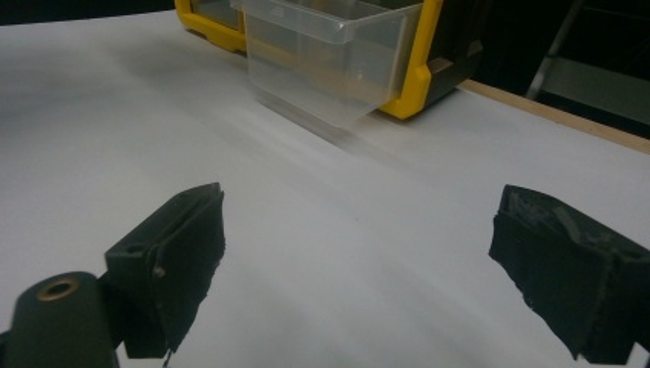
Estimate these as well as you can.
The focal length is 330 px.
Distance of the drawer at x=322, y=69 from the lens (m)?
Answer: Roughly 0.24 m.
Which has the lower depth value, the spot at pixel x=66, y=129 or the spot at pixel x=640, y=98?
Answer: The spot at pixel x=66, y=129.
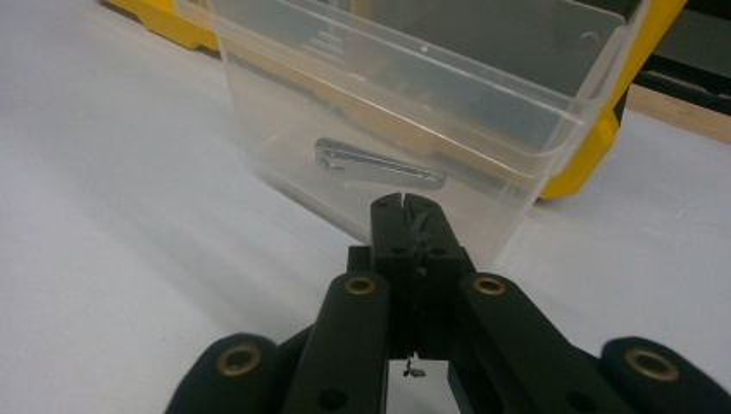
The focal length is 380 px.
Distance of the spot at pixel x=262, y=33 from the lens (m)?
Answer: Roughly 0.10 m.
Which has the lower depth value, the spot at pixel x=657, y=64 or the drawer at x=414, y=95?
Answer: The drawer at x=414, y=95.
